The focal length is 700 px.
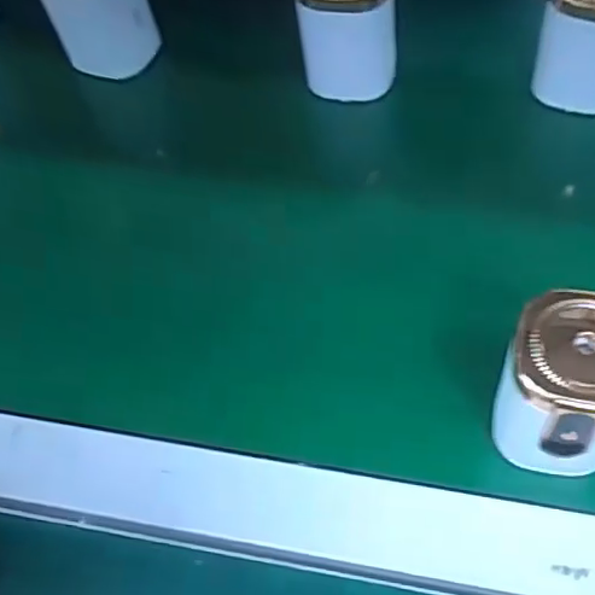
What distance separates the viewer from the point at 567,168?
1.645 ft

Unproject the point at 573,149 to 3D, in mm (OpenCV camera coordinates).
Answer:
(202, -107, 498)

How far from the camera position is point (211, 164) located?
1.976ft

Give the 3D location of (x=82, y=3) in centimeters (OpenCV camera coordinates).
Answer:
(-13.2, -18.3, 47.6)

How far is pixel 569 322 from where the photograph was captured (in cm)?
26.8

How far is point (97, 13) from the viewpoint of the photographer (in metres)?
0.481

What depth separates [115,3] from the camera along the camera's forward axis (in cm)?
47.9

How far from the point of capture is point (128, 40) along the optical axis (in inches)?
19.51

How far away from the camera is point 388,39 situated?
0.462m

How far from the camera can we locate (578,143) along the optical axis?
49.6 centimetres

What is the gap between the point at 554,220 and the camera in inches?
20.08
